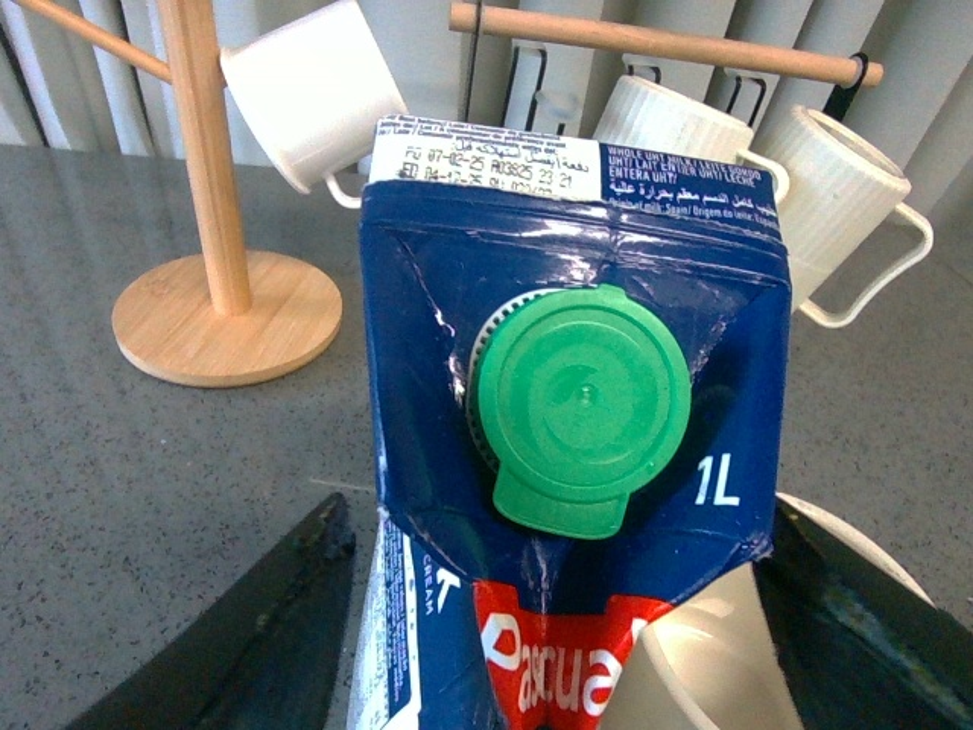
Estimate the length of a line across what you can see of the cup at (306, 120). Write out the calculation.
Real size: about 6.6 cm
Edge pixels: (260, 142), (394, 80)
Apparent size = sqrt((394 - 260)^2 + (142 - 80)^2) = 148 px
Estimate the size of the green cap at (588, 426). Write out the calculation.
Real size: about 3.2 cm
Edge pixels: (567, 289), (605, 535)
Apparent size = sqrt((605 - 567)^2 + (535 - 289)^2) = 249 px
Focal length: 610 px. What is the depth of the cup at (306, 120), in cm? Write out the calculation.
Depth = focal length * real size / apparent size = 610 * 6.6 / 148 = 27.2 cm
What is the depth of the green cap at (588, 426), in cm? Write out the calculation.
Depth = focal length * real size / apparent size = 610 * 3.2 / 249 = 7.8 cm
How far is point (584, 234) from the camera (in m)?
0.085
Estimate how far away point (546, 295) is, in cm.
7.8
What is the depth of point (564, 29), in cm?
31.3
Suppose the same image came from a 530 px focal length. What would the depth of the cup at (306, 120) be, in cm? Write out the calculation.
Depth = focal length * real size / apparent size = 530 * 6.6 / 148 = 23.6 cm
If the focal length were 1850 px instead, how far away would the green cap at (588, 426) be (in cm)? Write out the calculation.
Depth = focal length * real size / apparent size = 1850 * 3.2 / 249 = 23.8 cm
